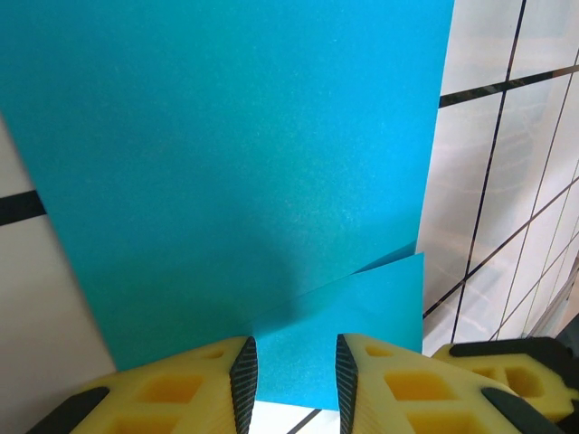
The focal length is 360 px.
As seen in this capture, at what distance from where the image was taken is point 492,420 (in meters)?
0.053

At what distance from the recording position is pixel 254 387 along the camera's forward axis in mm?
98

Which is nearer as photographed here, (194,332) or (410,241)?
(194,332)

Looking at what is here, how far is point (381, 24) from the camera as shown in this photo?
0.287 feet

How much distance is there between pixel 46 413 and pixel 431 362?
73 millimetres

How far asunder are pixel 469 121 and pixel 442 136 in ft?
0.066

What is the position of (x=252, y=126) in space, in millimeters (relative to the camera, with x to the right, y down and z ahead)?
(-7, -19, 73)

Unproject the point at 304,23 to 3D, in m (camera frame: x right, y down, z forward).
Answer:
(0.003, -0.040, 0.073)

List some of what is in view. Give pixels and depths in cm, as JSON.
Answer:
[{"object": "sheet", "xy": [253, 163], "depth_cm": 7.6}]

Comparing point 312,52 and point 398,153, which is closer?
point 312,52

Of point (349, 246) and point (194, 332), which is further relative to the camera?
point (349, 246)

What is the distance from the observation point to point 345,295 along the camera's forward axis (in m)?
0.114

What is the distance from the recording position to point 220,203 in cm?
7.4

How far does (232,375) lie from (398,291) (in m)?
0.085

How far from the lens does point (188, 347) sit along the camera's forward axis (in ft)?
0.261

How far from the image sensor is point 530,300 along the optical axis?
13.99 inches

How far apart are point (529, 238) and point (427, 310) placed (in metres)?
0.154

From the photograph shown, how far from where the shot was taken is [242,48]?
6.6 cm
